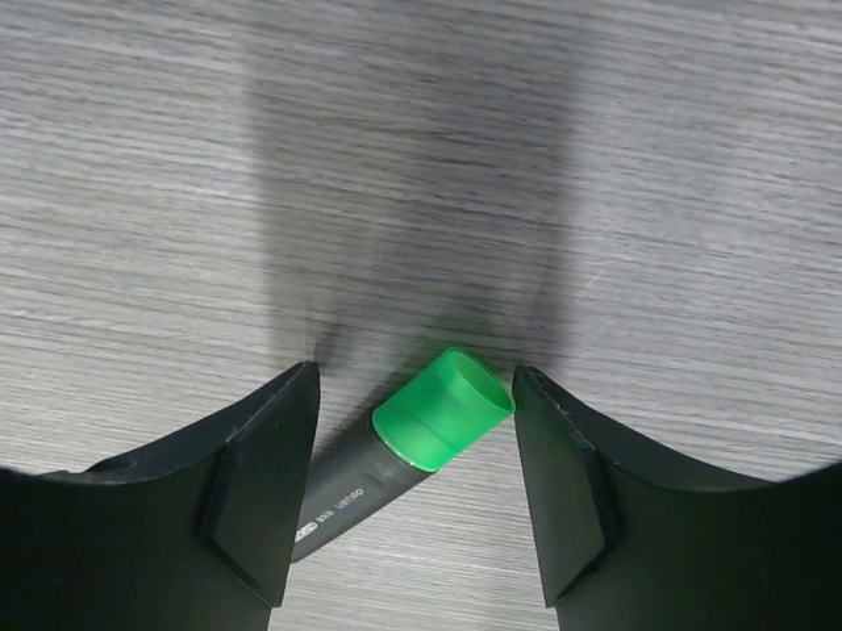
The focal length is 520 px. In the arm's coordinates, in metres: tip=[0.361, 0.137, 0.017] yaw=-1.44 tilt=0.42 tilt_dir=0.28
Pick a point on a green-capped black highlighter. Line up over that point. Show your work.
Green-capped black highlighter: pixel (441, 409)
Going straight down, the gripper lands at: (413, 377)
Offset right in the image: about 0.009 m
Offset up in the image: about -0.002 m
Image right, in the arm's axes = (cos(yaw), sin(yaw)) = (cos(-1.44), sin(-1.44)) = (0.130, -0.991)
Image up, in the arm's axes = (-sin(yaw), cos(yaw)) = (0.991, 0.130)
Move = offset right * image right + offset up * image up = 0.009 * (0.130, -0.991) + (-0.002) * (0.991, 0.130) = (-0.001, -0.009) m
New position = tip + move = (0.361, 0.137) + (-0.001, -0.009) = (0.360, 0.128) m
Distance to move = sqrt((-0.001)^2 + (-0.009)^2) = 0.009 m
Lined up already (within 0.02 m)? 0.009 < 0.02, so yes
